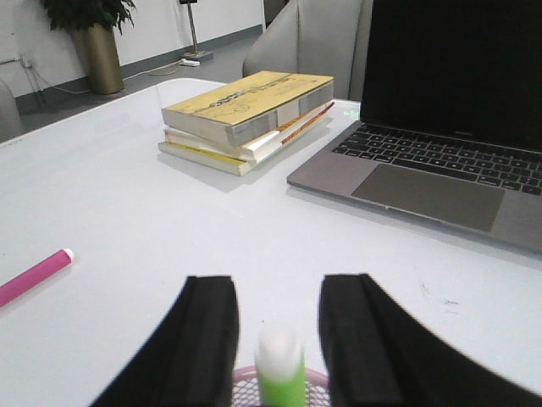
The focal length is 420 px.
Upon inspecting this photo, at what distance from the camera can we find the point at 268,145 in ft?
1.745

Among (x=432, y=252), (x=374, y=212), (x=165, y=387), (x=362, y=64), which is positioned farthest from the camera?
(x=362, y=64)

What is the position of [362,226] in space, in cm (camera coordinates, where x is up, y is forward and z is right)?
(-3.3, 41.5, 9.4)

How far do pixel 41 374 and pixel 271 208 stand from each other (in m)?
0.255

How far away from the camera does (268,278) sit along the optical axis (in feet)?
1.188

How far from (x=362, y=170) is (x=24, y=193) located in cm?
41.6

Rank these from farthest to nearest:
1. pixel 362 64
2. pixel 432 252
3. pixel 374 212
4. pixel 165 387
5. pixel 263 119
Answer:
pixel 362 64 > pixel 263 119 > pixel 374 212 > pixel 432 252 > pixel 165 387

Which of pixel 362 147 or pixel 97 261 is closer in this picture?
pixel 97 261

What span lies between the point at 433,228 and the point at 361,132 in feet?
0.712

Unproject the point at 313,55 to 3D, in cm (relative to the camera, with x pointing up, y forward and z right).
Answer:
(33.0, 100.2, 10.9)

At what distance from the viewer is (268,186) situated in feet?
1.628

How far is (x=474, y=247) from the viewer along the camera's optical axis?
37.9 centimetres

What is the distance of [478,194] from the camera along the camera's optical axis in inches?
17.08

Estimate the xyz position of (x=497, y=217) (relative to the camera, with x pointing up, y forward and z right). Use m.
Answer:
(-0.022, 0.398, 0.217)

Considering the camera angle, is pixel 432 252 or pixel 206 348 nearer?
pixel 206 348

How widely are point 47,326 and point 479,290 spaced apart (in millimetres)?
345

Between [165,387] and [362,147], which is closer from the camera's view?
[165,387]

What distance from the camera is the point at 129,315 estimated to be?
13.30 inches

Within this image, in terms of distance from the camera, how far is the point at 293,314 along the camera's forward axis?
326mm

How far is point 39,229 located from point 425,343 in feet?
1.519

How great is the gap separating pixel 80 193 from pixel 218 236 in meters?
0.207

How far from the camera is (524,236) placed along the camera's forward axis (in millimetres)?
372

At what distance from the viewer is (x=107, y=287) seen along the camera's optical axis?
0.368 m
